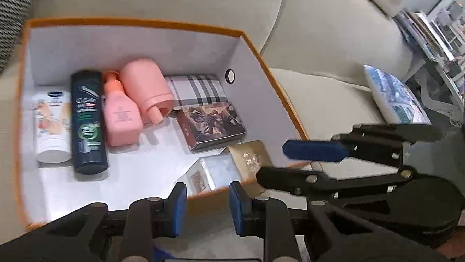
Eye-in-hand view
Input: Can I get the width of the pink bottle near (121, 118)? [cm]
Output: around 4.1 cm
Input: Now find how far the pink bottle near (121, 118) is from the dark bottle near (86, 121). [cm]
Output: around 4.1 cm
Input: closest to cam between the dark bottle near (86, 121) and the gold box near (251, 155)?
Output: the dark bottle
